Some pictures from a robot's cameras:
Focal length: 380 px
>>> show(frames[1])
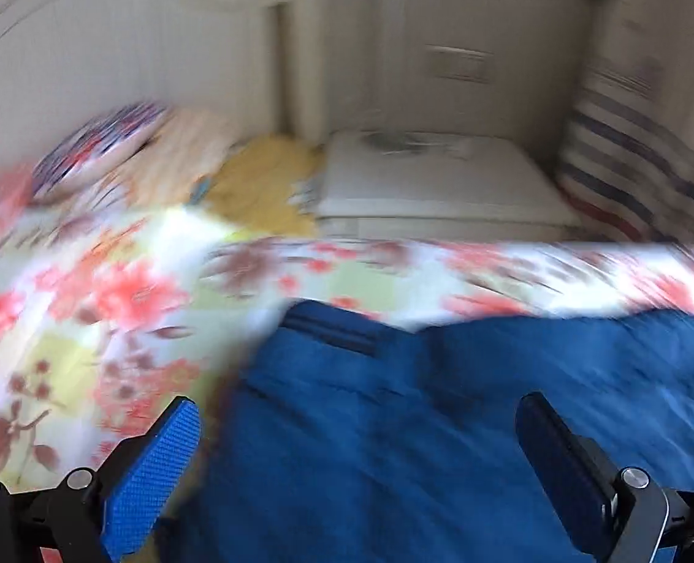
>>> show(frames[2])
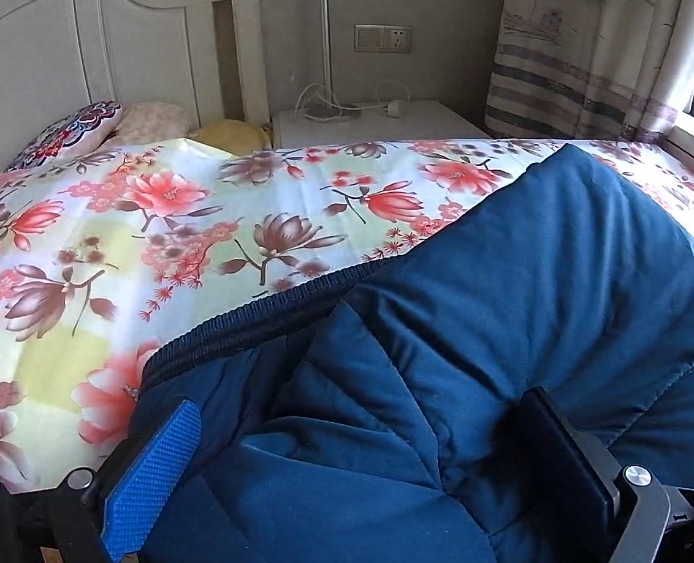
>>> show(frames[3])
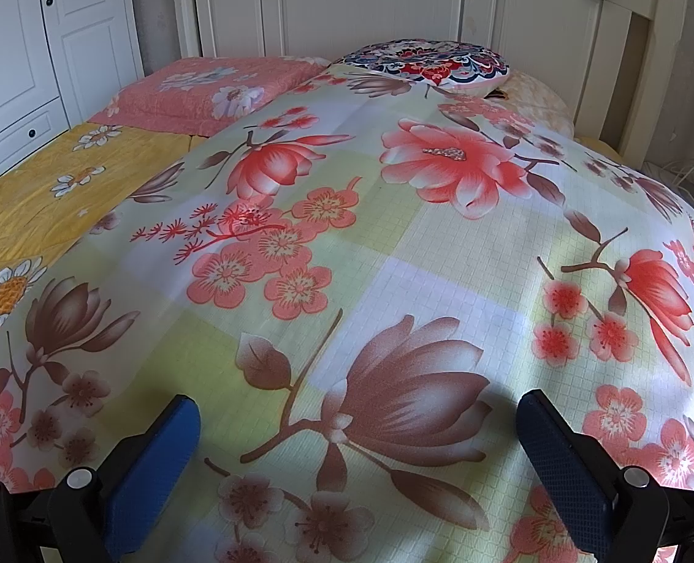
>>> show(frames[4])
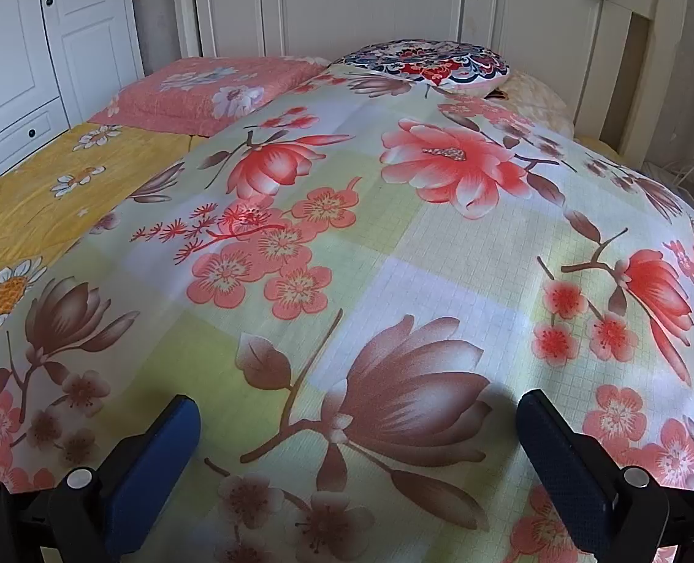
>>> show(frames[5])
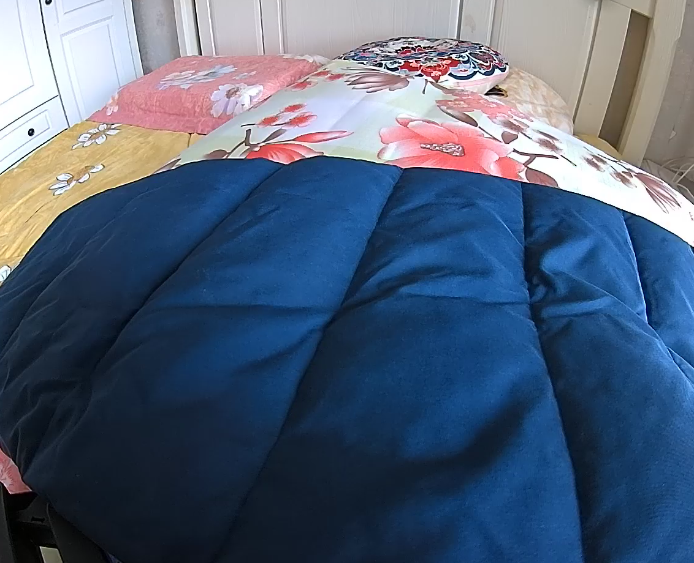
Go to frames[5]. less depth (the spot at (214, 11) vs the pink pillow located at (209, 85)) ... The pink pillow located at (209, 85)
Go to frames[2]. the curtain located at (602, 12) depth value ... 50.2 cm
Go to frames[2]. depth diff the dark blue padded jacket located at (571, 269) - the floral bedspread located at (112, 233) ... -14.5 cm
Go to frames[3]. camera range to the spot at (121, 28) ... 120.8 cm
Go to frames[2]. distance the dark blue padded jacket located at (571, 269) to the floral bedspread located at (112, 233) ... 29.8 cm
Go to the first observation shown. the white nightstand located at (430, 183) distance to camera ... 72.8 cm
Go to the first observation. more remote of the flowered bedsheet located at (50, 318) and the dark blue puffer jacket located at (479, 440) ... The flowered bedsheet
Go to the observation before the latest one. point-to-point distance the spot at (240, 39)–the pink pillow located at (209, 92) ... 47.0 cm
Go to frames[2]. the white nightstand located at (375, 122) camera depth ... 89.2 cm
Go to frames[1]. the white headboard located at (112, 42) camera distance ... 72.3 cm
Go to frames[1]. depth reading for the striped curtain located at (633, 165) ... 60.2 cm
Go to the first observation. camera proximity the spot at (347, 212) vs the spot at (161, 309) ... The spot at (161, 309)
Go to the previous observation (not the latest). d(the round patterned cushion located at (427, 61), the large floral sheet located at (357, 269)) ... 59.7 cm
